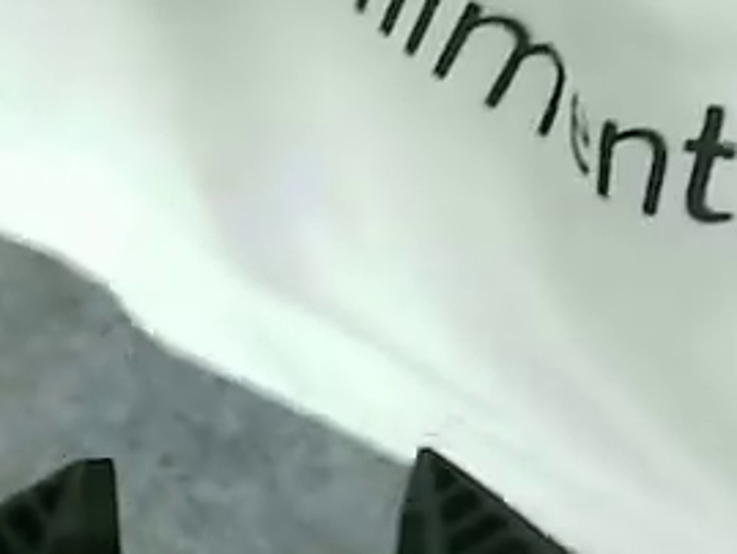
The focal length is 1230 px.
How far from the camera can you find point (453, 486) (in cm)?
12.3

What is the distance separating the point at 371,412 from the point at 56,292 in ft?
0.20

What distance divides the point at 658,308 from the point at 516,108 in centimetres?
3.6

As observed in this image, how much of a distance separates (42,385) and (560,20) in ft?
0.36

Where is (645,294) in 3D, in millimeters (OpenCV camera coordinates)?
(40, 3, 189)

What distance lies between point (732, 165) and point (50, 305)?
115 millimetres

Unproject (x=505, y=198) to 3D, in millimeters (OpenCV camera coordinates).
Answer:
(20, -11, 186)

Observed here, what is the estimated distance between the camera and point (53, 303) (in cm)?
21.7

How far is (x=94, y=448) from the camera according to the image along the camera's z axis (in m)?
0.22

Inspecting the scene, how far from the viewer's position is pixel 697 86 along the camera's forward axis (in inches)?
7.57

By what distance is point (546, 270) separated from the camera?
18.6 centimetres

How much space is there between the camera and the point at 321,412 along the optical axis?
0.694ft

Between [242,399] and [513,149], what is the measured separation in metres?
0.07

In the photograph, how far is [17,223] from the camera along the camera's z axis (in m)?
0.21

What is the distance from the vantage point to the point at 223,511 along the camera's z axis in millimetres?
221

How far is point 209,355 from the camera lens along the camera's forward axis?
211mm

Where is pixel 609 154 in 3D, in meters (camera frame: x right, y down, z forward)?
(0.035, -0.018, 0.190)
